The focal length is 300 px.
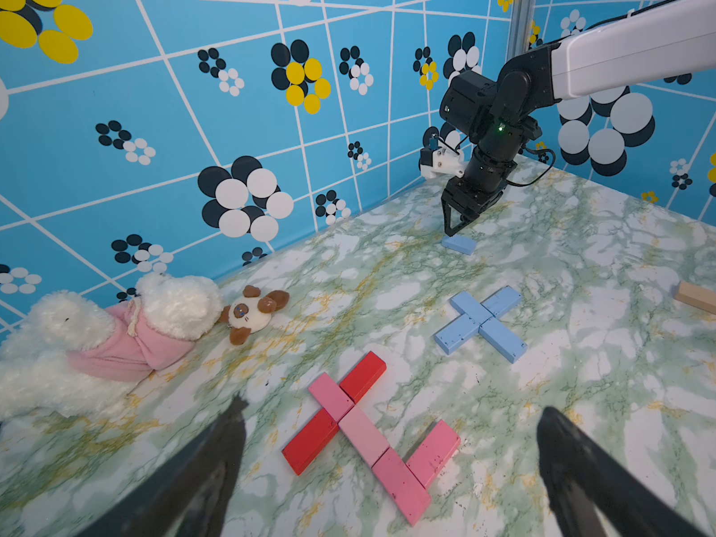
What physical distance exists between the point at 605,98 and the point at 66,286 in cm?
111.7

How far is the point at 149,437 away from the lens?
42.0cm

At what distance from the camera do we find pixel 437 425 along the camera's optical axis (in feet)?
1.15

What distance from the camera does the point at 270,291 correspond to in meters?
0.57

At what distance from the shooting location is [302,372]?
44.6cm

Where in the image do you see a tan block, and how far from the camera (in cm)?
(704, 300), 39.0 cm

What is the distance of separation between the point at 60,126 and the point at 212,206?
0.690 ft

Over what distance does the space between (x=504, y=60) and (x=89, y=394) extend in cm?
103.9

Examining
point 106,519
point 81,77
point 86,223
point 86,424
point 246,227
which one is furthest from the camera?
point 246,227

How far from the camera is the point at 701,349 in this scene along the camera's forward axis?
359 millimetres

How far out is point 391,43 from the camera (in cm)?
58.9

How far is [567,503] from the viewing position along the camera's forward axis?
0.260ft

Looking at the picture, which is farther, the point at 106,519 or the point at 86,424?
the point at 86,424

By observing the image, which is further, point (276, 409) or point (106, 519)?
point (276, 409)

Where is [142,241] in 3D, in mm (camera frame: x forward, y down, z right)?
(557, -45, -369)

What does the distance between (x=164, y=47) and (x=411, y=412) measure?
1.896 feet

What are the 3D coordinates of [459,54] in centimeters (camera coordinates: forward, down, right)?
(67.8, -48.0, 24.4)

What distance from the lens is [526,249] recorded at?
1.766 ft
